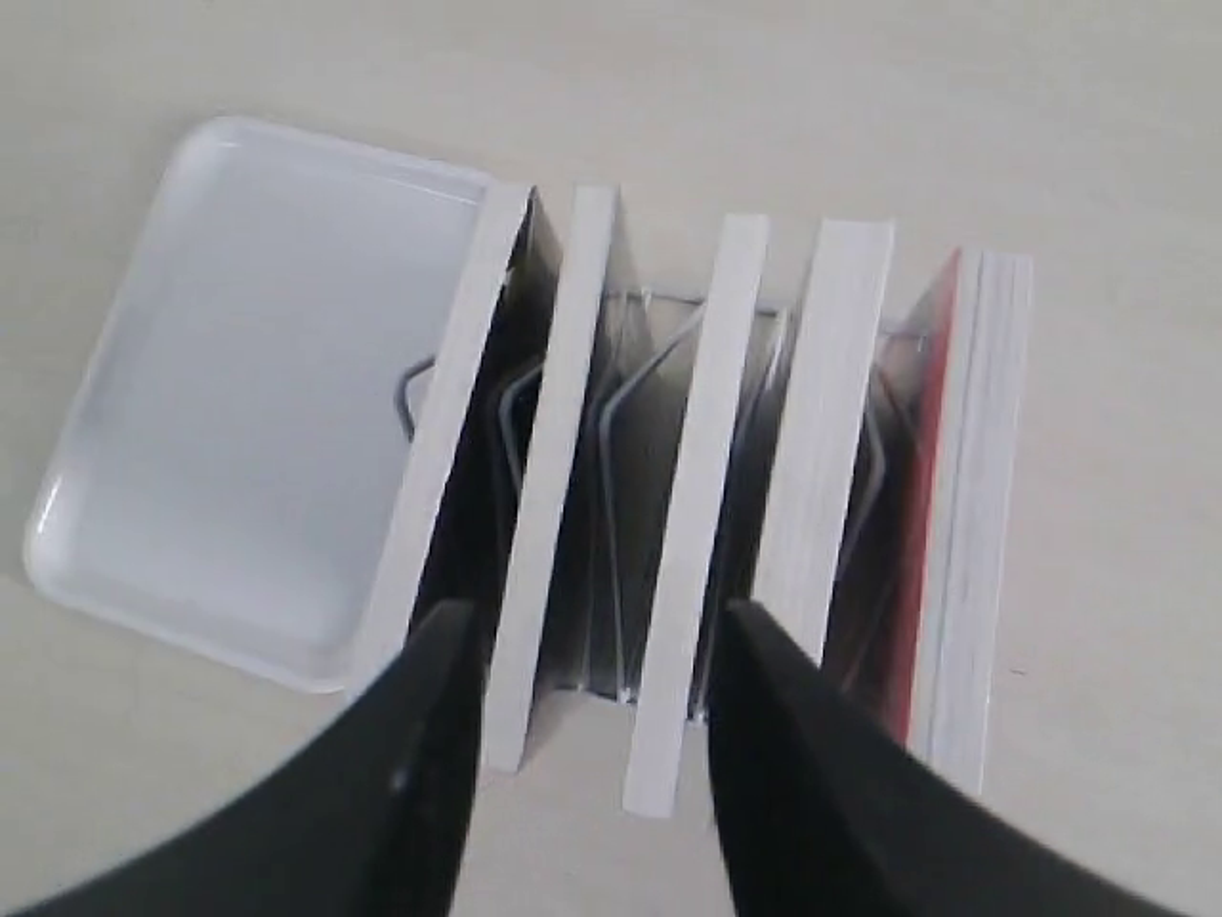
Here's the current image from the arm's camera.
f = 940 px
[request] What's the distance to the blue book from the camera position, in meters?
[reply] About 0.221 meters
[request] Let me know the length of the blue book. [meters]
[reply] About 0.143 meters
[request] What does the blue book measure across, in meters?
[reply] About 0.012 meters
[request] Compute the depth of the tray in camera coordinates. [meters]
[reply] About 0.471 meters
